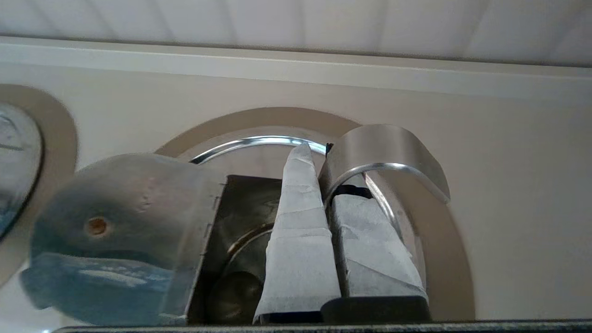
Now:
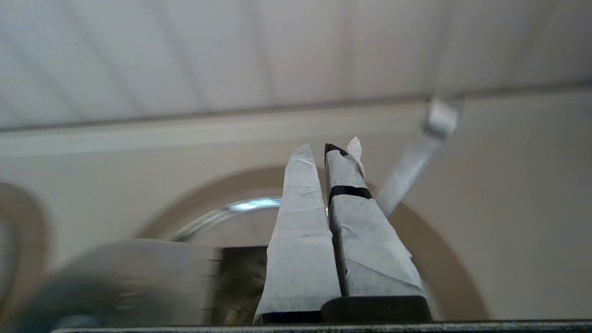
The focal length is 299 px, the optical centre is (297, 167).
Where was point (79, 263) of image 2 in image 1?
[102, 167]
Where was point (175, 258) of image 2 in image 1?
[189, 177]
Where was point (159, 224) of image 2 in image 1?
[176, 146]
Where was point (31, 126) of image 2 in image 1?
[60, 36]
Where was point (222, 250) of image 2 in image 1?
[232, 178]
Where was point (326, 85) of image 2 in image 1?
[356, 32]
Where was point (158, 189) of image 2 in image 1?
[177, 114]
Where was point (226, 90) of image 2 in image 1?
[255, 23]
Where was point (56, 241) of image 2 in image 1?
[80, 148]
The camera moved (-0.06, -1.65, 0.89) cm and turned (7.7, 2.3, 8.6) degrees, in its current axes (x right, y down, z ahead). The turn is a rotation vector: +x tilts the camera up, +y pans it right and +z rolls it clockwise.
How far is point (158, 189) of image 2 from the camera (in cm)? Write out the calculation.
Match in image 1: (177, 114)
Lens distortion: small
Without the rotation = (177, 114) rotated by (-7.7, -2.3, -8.6) degrees = (161, 173)
Shift in y = 173 - 189 = -16 px
Pixels from centre = 173 - 167 = 6 px
Depth = (focal length * move down - pixels from centre * move ahead) / shift = (299 * (-1.65) - 6 * 0.89) / (-16) = (-493.35 - 5.34) / (-16) = -498.69 / (-16) = 31.2 cm
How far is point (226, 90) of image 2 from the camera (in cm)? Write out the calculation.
Match in image 1: (255, 23)
Lens distortion: small
Without the rotation = (255, 23) rotated by (-7.7, -2.3, -8.6) degrees = (228, 77)
Shift in y = 77 - 90 = -13 px
Pixels from centre = 77 - 167 = -90 px
Depth = (focal length * move down - pixels from centre * move ahead) / shift = (299 * (-1.65) - (-90) * 0.89) / (-13) = (-493.35 - (-80.1)) / (-13) = -413.25 / (-13) = 31.8 cm
